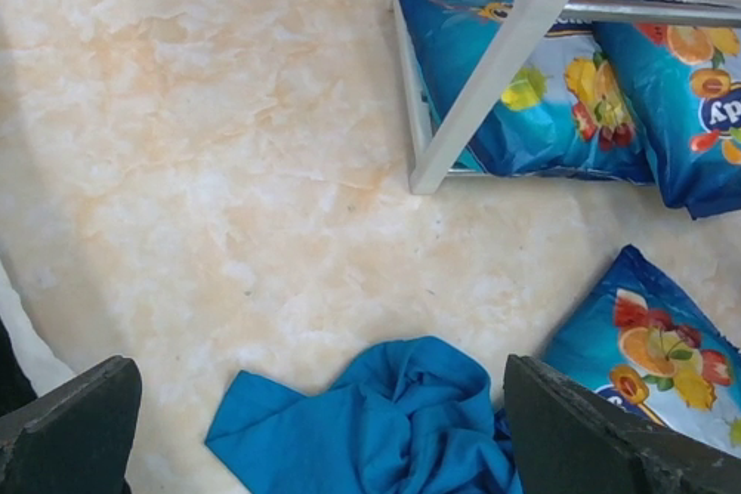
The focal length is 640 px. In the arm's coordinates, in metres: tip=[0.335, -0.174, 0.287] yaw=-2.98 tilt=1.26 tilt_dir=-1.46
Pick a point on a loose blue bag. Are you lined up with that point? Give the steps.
Loose blue bag: at (689, 380)
Going straight down, the gripper lands at: (256, 483)
Offset right in the image ~ 0.284 m
Offset up in the image ~ 0.066 m
Image right, in the arm's axes = (cos(yaw), sin(yaw)) = (cos(-2.98), sin(-2.98)) = (-0.987, -0.161)
Image up, in the arm's axes = (-sin(yaw), cos(yaw)) = (0.161, -0.987)
Move = offset right * image right + offset up * image up = 0.284 * (-0.987, -0.161) + 0.066 * (0.161, -0.987) = (-0.270, -0.111) m
New position = tip + move = (0.335, -0.174) + (-0.270, -0.111) = (0.065, -0.285) m
Length of the move = sqrt((-0.270)**2 + (-0.111)**2) = 0.292 m
Lined up (within 0.02 m)? 0.292 >= 0.02, so no
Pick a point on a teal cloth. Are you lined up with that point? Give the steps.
Teal cloth: at (425, 484)
Going straight down, the gripper lands at: (256, 483)
Offset right in the image ~ 0.094 m
Offset up in the image ~ -0.003 m
Image right, in the arm's axes = (cos(yaw), sin(yaw)) = (cos(-2.98), sin(-2.98)) = (-0.987, -0.161)
Image up, in the arm's axes = (-sin(yaw), cos(yaw)) = (0.161, -0.987)
Move = offset right * image right + offset up * image up = 0.094 * (-0.987, -0.161) + (-0.003) * (0.161, -0.987) = (-0.093, -0.012) m
New position = tip + move = (0.335, -0.174) + (-0.093, -0.012) = (0.242, -0.186) m
Length of the move = sqrt((-0.093)**2 + (-0.012)**2) = 0.094 m
Lined up (within 0.02 m)? 0.094 >= 0.02, so no
